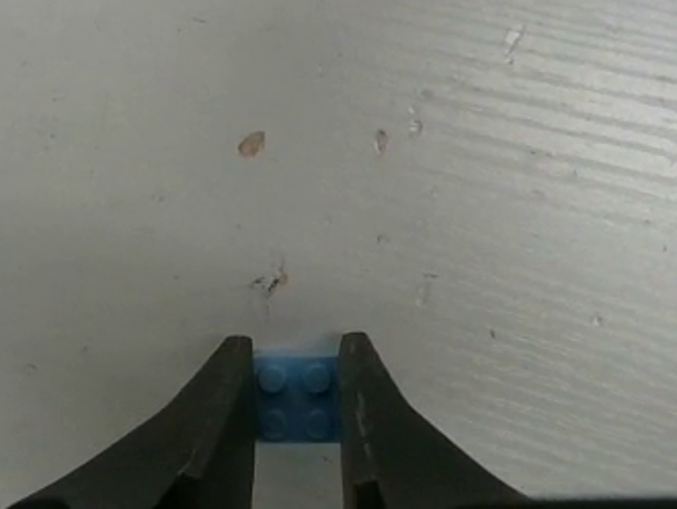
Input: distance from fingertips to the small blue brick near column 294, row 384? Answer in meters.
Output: 0.012 m
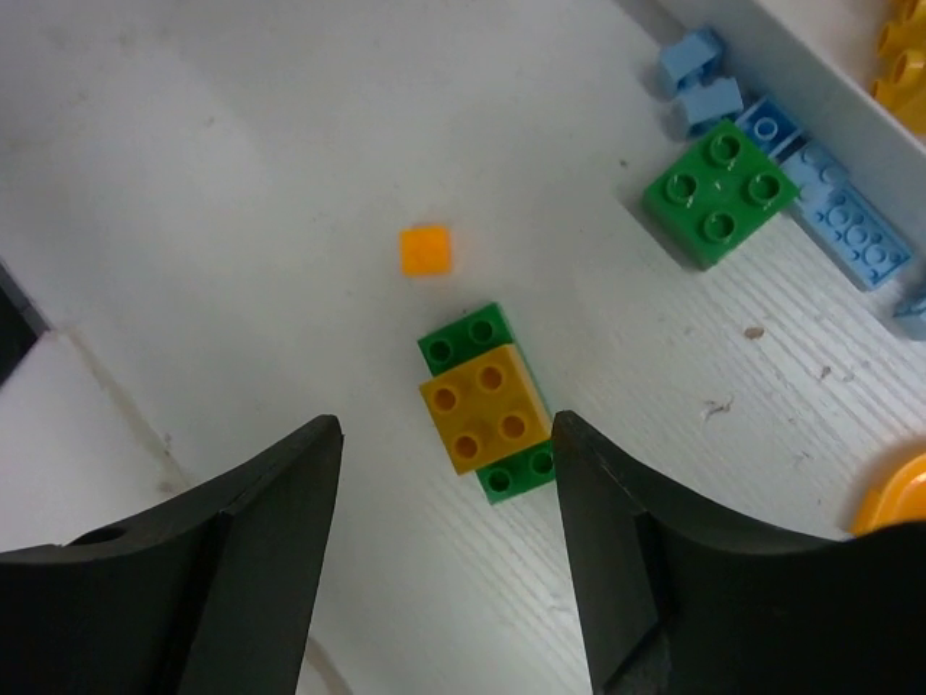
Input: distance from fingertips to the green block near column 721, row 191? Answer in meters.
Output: 0.105 m
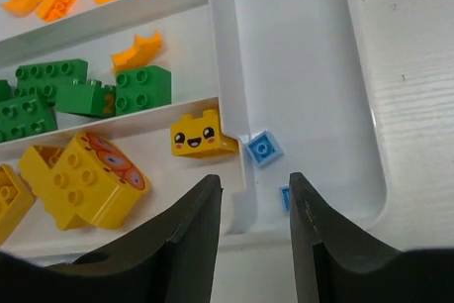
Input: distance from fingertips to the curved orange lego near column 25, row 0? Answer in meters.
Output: 0.289 m
